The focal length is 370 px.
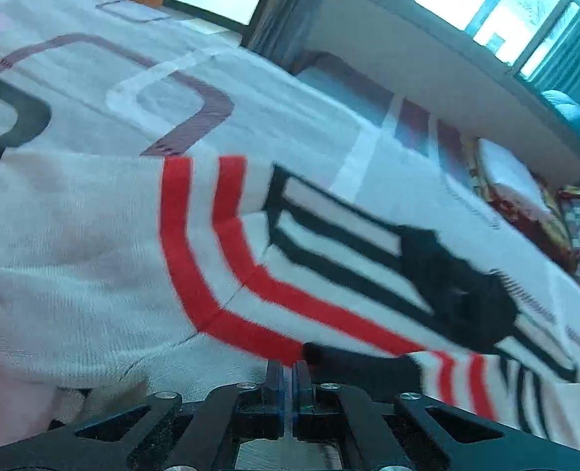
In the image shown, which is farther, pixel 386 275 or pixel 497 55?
pixel 497 55

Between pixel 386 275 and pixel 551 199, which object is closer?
pixel 386 275

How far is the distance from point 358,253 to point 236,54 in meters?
0.339

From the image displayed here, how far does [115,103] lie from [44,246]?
168 millimetres

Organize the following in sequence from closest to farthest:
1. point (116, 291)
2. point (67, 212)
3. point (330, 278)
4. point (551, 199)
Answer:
point (116, 291) < point (67, 212) < point (330, 278) < point (551, 199)

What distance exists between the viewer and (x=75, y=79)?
0.290 metres

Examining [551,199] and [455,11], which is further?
[455,11]

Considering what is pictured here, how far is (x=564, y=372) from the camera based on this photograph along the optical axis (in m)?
0.295

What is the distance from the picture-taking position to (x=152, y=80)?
33.6 centimetres

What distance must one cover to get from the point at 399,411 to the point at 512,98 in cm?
197.4

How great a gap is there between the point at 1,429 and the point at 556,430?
0.401m

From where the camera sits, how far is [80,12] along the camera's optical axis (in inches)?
15.31

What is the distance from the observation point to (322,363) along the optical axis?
18.6cm

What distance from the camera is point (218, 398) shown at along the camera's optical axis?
0.296 feet

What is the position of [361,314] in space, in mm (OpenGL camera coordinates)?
(47, -52, -235)

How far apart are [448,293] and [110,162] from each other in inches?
11.26

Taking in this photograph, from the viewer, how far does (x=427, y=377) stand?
203mm

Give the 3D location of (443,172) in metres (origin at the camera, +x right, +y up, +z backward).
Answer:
(0.212, 0.093, -0.478)

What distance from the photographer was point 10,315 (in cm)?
13.3

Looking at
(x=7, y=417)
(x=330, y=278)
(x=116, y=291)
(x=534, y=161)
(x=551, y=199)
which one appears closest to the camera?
(x=7, y=417)

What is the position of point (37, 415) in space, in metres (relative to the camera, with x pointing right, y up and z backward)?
(-0.113, -0.075, -0.119)

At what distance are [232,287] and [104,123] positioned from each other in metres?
0.184

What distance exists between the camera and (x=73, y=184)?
0.705ft
